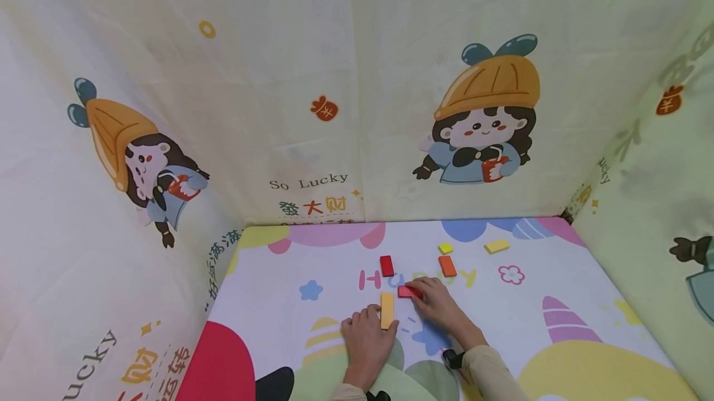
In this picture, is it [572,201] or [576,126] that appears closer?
[576,126]

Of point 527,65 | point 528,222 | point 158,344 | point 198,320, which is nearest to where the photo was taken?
point 527,65

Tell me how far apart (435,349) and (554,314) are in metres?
0.287

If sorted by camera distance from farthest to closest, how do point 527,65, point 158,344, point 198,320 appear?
1. point 198,320
2. point 158,344
3. point 527,65

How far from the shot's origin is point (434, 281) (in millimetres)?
610

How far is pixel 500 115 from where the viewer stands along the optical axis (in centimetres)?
56.7

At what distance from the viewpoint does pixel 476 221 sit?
0.793m

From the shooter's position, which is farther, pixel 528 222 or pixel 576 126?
pixel 528 222

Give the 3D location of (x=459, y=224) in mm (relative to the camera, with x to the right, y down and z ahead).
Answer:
(309, 82, 784)

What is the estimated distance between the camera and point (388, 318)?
1.951 ft

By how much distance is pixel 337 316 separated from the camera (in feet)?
2.001

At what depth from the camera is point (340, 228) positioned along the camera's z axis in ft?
2.646

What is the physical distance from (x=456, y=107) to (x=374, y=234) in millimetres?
435

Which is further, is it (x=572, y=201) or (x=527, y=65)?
(x=572, y=201)

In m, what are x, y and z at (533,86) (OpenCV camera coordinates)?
(0.359, -0.258, 0.526)

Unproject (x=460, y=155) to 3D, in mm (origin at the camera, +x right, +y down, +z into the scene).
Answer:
(253, -124, 641)

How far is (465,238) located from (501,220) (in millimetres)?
144

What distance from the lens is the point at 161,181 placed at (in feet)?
2.087

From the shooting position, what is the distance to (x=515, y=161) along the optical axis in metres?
0.653

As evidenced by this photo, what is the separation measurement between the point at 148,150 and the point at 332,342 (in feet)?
2.088

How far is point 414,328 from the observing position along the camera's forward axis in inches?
22.94

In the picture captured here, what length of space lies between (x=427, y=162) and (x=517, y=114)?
8.70 inches

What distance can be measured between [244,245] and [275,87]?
52.3 cm
